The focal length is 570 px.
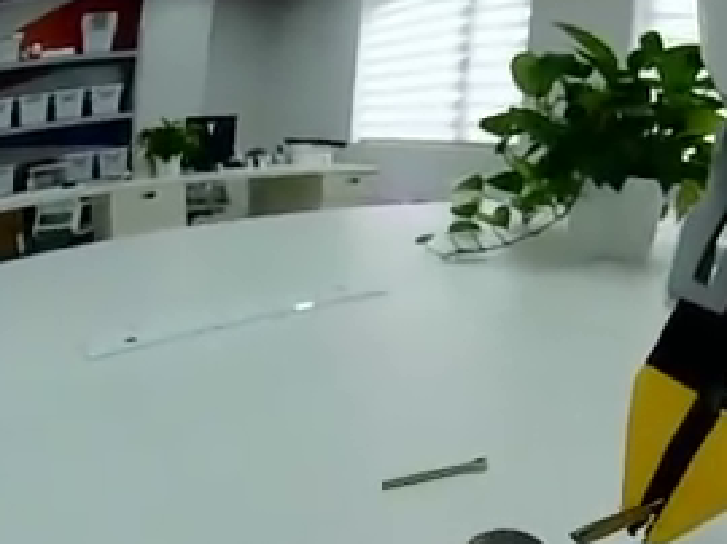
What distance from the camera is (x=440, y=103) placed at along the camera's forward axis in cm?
369.9

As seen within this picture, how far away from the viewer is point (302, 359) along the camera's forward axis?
0.39m

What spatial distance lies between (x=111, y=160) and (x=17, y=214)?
0.98 m

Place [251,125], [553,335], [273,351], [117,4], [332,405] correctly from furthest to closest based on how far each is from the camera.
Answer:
[251,125], [117,4], [553,335], [273,351], [332,405]

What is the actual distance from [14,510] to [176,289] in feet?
1.25

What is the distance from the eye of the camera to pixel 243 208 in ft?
14.77

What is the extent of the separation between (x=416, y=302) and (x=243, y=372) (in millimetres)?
209

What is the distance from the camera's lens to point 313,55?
5.01 meters

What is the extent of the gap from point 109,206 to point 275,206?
1317mm

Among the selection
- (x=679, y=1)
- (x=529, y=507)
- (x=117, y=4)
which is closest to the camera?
(x=529, y=507)

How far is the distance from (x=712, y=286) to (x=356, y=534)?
6.26 inches

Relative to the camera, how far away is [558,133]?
0.75 meters

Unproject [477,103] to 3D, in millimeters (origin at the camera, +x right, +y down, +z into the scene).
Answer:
(666, -1069, 3411)

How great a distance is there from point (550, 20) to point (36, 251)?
13.124ft

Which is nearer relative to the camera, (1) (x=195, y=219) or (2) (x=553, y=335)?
(2) (x=553, y=335)

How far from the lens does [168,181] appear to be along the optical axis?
2.91m

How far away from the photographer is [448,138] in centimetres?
365.8

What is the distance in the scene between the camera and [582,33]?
0.76 metres

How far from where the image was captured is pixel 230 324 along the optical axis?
1.545 ft

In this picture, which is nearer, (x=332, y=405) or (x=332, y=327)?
(x=332, y=405)

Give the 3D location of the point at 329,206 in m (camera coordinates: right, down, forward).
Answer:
(-0.207, -0.398, 3.408)

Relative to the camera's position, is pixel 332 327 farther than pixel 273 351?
Yes

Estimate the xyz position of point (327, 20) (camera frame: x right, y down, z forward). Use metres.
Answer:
(-0.416, -2.282, 4.805)
